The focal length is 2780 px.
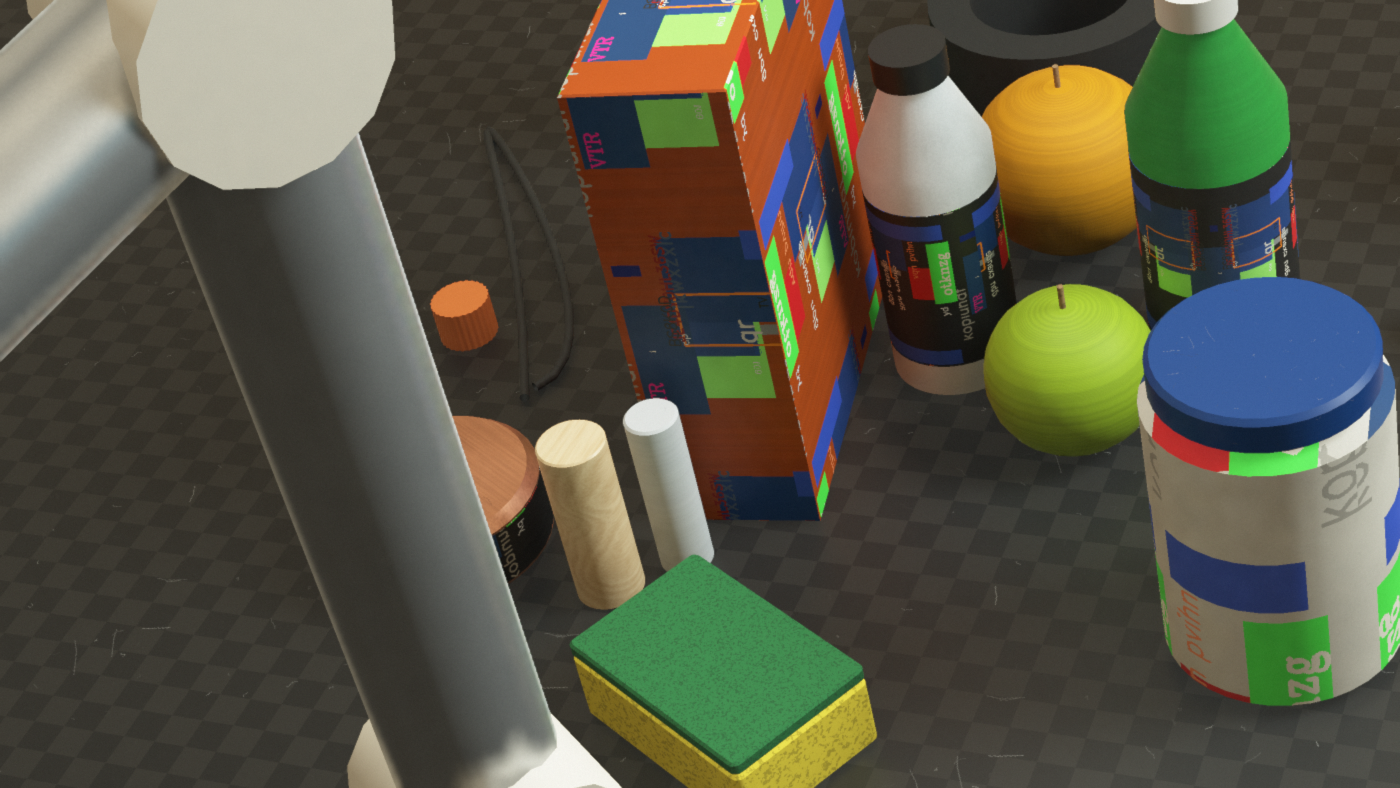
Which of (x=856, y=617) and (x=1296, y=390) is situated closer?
(x=1296, y=390)

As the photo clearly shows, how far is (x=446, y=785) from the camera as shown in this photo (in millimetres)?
772

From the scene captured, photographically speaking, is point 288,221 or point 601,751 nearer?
point 288,221

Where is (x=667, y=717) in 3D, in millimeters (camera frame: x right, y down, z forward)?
(-11, 114, 975)

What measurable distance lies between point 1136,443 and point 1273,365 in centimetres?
18.8

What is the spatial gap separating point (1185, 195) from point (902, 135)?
11.1cm

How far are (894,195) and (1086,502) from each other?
140 millimetres

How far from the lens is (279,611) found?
1115 millimetres

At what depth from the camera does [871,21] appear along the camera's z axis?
1.374 metres

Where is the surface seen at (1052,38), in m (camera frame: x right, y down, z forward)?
(0.158, -0.159, 1.242)

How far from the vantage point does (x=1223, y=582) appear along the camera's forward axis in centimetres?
93.7

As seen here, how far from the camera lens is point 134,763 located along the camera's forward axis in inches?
41.84

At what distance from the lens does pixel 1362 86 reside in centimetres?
125.2

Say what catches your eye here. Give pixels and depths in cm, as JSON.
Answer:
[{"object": "cylinder", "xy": [590, 513], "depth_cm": 104.7}, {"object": "jar", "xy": [1273, 489], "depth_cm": 90.2}]

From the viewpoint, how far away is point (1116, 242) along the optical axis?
118.3 cm

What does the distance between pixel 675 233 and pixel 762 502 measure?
133mm

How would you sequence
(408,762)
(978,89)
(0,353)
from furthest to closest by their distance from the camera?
(978,89)
(408,762)
(0,353)

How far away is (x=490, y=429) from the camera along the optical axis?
1123 mm
